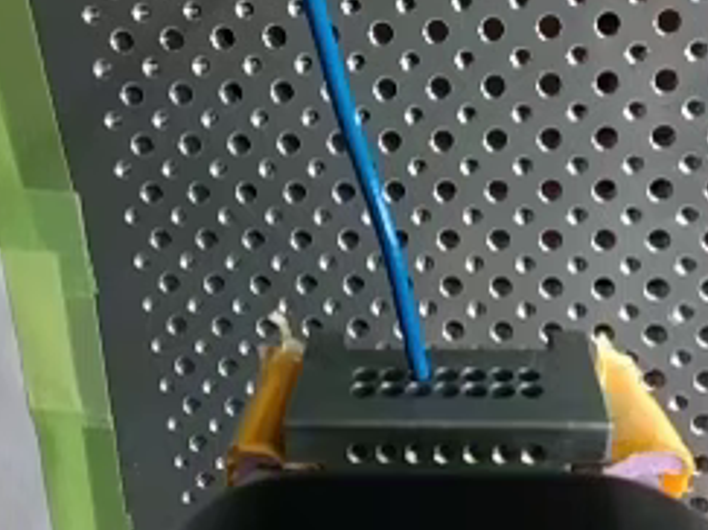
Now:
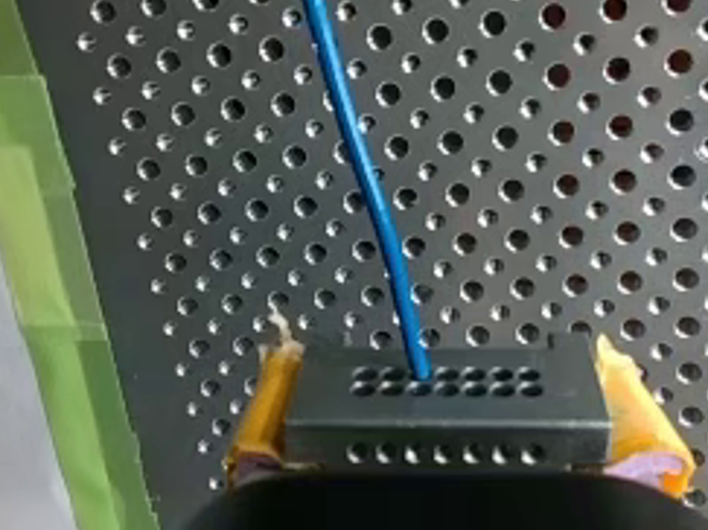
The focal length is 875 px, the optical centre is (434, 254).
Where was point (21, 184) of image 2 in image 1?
[46, 286]
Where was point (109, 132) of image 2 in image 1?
[135, 248]
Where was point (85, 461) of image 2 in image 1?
out of view
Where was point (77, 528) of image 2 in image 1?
out of view
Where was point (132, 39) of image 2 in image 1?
[165, 170]
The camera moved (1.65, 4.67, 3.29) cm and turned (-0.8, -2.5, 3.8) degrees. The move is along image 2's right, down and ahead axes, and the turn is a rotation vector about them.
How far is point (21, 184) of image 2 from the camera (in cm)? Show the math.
In image 1: (46, 286)
Lens distortion: small
Corrected for the turn = (46, 286) rotated by (0.8, 2.5, -3.8) degrees = (94, 297)
Shift in y = 297 − 184 = 113 px
Pixels from centre = 297 − 254 = 43 px
Depth = (focal length × move down − pixels from centre × move ahead) / shift = (875 × 4.67 − 43 × 3.29) / 113 = (4086.25 − 141.47) / 113 = 3944.78 / 113 = 34.9 cm
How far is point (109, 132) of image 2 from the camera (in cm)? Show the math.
In image 1: (135, 248)
Lens distortion: small
Corrected for the turn = (135, 248) rotated by (0.8, 2.5, -3.8) degrees = (177, 254)
Shift in y = 254 − 132 = 122 px
Pixels from centre = 254 − 254 = 0 px
Depth = (focal length × move down − pixels from centre × move ahead) / shift = (875 × 4.67 − 0 × 3.29) / 122 = (4086.25 − 0) / 122 = 4086.25 / 122 = 33.5 cm
